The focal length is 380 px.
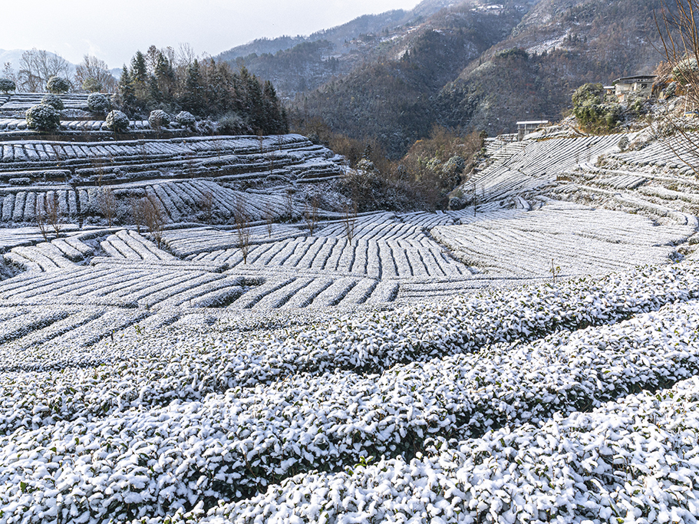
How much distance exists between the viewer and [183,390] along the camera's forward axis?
26.8ft

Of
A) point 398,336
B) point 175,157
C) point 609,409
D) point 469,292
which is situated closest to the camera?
point 609,409

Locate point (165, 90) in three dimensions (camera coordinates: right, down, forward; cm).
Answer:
(-3196, -2987, 6688)

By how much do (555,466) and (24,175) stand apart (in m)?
51.9

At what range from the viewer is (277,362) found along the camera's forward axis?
882 cm

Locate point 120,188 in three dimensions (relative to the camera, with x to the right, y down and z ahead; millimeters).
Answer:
(-23683, -7612, 39840)

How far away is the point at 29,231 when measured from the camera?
3036 cm

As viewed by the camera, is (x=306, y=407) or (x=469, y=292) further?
(x=469, y=292)

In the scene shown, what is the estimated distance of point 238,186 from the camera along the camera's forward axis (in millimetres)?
46809

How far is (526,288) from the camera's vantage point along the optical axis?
13.3 metres

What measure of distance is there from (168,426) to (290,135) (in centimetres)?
6668

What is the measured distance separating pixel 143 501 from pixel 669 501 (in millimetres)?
6256

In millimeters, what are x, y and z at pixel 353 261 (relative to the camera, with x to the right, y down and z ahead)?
(253, -50, 24171)

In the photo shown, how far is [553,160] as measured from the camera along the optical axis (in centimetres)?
6028

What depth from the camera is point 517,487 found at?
4.45 meters

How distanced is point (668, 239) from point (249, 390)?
90.2 ft

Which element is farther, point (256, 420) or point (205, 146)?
point (205, 146)

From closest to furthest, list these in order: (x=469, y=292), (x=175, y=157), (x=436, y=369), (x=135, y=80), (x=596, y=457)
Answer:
(x=596, y=457) → (x=436, y=369) → (x=469, y=292) → (x=175, y=157) → (x=135, y=80)

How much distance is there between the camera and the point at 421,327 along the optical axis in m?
10.1

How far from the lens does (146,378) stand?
27.3 ft

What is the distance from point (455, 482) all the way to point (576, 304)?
823cm

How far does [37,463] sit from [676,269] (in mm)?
17201

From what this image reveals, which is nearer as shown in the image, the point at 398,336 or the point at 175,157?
the point at 398,336
